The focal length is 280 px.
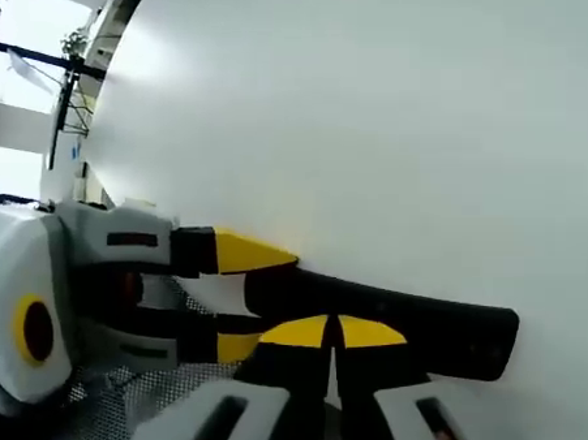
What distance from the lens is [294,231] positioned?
166 millimetres

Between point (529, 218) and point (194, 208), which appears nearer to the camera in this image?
point (529, 218)

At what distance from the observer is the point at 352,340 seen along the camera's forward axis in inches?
3.39

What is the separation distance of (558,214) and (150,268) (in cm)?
19.6

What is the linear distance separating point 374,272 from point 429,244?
3.2cm

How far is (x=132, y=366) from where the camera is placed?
12.0cm

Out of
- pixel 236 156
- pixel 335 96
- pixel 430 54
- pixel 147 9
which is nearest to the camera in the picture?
pixel 430 54

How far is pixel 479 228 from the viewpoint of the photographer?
106 millimetres

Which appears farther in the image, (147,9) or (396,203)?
(147,9)

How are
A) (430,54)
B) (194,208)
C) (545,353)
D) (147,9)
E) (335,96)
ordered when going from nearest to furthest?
1. (545,353)
2. (430,54)
3. (335,96)
4. (194,208)
5. (147,9)

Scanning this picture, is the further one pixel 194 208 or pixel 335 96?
pixel 194 208

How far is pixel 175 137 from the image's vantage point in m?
0.253

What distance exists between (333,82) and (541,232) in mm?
143

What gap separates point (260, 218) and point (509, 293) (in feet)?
0.500

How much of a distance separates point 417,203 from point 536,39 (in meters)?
0.119

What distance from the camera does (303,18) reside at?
0.542ft

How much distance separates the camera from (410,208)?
12.6 cm

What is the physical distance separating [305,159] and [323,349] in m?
0.111

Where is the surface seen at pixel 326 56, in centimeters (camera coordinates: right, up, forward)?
(1.8, 10.4, 15.3)

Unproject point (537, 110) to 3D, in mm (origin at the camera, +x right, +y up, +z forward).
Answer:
(115, 51, 85)

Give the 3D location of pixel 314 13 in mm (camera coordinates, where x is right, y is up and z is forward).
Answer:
(10, 149, 159)

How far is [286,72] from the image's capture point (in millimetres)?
172

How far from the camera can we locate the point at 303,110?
6.41 inches
